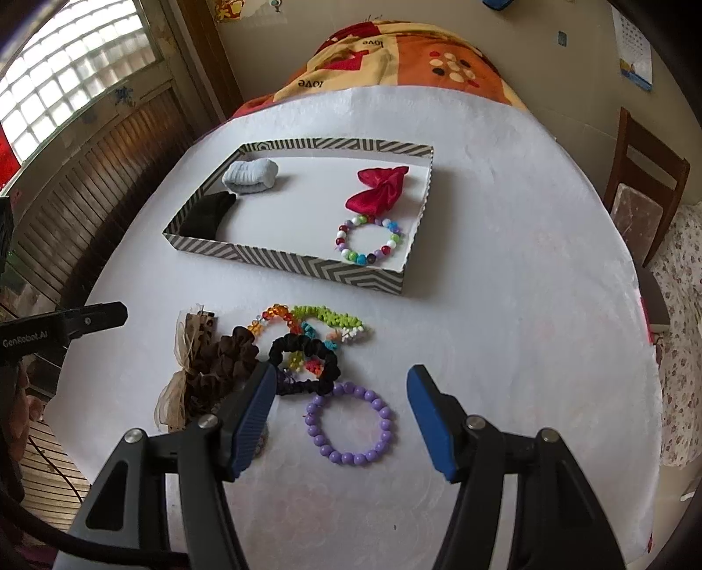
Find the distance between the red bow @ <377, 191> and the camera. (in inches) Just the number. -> 11.7
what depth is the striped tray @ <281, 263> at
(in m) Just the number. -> 0.265
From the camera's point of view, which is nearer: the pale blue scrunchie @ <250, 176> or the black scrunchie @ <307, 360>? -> black scrunchie
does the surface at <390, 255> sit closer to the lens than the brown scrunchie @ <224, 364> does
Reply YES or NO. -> NO
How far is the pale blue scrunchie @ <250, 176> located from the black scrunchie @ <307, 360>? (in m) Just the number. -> 0.277
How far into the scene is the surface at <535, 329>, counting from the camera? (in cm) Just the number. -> 20.1
